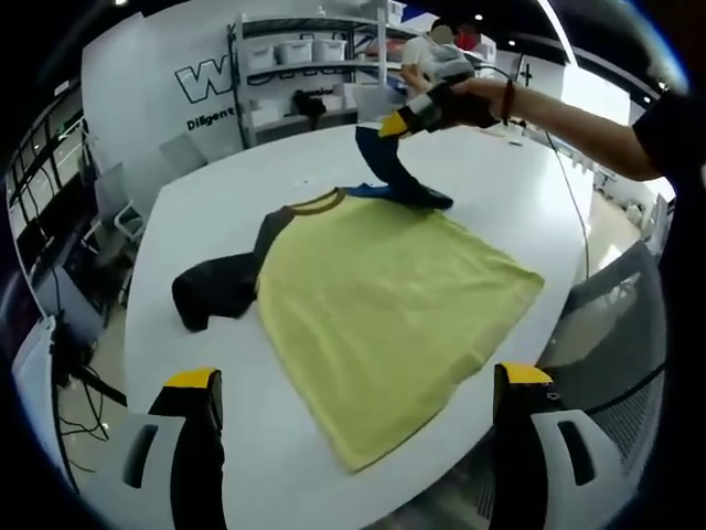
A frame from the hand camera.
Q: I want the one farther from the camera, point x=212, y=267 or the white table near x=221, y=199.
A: the white table near x=221, y=199
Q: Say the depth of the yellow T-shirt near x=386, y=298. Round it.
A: 29 cm
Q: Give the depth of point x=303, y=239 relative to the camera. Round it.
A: 38 cm
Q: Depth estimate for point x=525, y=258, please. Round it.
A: 33 cm
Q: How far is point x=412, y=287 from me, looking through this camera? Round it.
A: 30 cm
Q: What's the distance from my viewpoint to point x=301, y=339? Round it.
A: 25 cm
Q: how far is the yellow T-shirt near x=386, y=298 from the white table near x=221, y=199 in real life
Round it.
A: 52 cm
